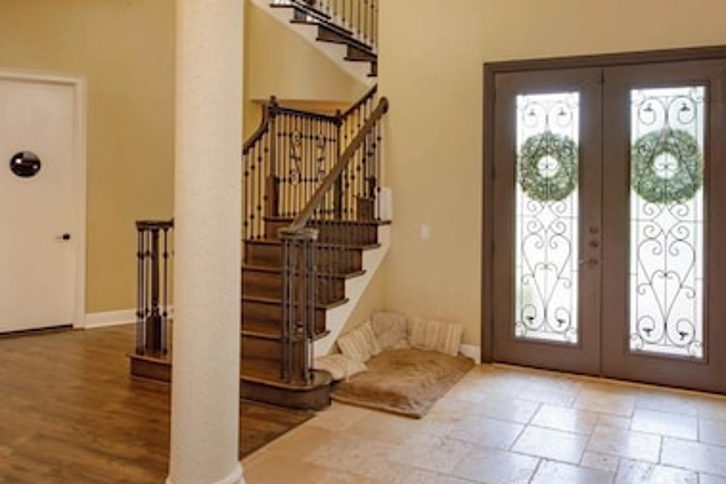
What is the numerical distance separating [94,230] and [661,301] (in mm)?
5288

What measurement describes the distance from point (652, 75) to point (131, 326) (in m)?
5.38

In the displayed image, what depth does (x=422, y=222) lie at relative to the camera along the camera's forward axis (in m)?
4.92

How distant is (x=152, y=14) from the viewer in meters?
6.14

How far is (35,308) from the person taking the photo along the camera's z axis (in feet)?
19.6

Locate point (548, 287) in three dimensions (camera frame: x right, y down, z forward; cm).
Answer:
(148, 36, 440)

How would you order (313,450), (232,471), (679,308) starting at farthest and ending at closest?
1. (679,308)
2. (313,450)
3. (232,471)

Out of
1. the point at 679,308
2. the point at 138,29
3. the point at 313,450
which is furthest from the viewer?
the point at 138,29

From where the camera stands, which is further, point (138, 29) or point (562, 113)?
point (138, 29)

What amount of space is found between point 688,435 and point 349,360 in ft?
7.59

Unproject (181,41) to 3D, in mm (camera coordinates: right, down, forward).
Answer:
(-741, -840, 2428)

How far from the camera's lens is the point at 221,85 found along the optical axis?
244 centimetres

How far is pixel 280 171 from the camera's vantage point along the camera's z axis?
5702mm

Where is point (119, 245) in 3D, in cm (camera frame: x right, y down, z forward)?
(-243, 1, 623)

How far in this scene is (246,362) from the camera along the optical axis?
14.4 ft

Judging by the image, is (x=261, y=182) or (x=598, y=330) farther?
(x=261, y=182)

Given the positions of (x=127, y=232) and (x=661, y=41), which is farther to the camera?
(x=127, y=232)

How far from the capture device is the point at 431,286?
4919 millimetres

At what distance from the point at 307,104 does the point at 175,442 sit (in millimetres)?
5807

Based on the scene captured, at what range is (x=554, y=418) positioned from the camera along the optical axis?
11.8ft

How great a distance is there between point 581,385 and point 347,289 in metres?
1.93

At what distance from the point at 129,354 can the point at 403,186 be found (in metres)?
2.59

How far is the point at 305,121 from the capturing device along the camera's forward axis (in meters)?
6.02
